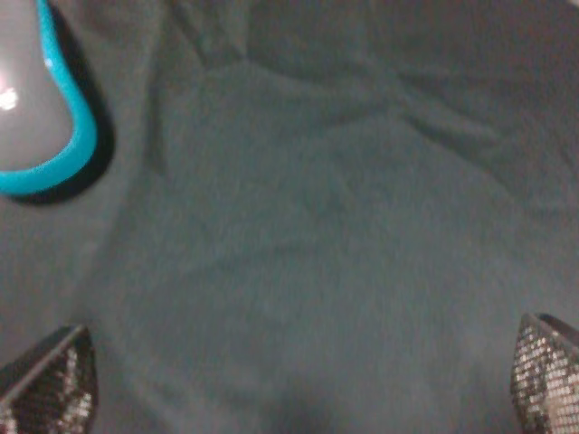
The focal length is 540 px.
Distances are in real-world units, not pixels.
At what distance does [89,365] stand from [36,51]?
158 mm

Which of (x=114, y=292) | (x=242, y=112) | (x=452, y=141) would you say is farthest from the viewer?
(x=452, y=141)

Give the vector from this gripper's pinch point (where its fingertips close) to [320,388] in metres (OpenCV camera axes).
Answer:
(0.011, 0.049, 0.140)

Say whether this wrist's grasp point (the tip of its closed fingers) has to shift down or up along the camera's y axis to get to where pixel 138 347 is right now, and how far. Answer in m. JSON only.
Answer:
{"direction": "down", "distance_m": 0.026}

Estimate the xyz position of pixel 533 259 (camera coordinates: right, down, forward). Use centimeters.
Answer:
(13.0, 2.1, 29.1)

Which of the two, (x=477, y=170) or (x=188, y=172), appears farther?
(x=477, y=170)

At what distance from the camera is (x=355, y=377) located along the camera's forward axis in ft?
0.867

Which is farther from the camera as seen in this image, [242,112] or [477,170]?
[477,170]

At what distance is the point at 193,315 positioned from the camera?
250 mm

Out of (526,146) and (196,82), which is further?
(526,146)

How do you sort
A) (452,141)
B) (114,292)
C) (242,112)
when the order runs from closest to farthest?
1. (114,292)
2. (242,112)
3. (452,141)

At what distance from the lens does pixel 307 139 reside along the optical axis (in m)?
0.270

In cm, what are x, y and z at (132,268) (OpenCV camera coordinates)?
(-7.0, 2.2, 24.7)

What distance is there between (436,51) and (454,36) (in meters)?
0.014

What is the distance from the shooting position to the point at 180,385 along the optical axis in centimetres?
24.6

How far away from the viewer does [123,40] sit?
0.256 meters

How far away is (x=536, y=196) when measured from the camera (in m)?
0.295

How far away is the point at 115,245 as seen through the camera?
9.68 inches

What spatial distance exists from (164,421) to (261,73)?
168 millimetres

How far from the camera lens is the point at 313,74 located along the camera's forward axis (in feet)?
0.901

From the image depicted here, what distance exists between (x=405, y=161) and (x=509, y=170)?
5.9 cm

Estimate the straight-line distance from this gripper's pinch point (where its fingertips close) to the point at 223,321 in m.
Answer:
0.139

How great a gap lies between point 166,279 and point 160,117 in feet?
0.247

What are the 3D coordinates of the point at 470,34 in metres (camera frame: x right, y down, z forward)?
(0.099, -0.100, 0.296)

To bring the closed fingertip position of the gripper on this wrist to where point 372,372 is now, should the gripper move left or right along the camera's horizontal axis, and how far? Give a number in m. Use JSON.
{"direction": "right", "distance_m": 0.037}

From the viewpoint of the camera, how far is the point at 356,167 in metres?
0.275

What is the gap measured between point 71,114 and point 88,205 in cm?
4.1
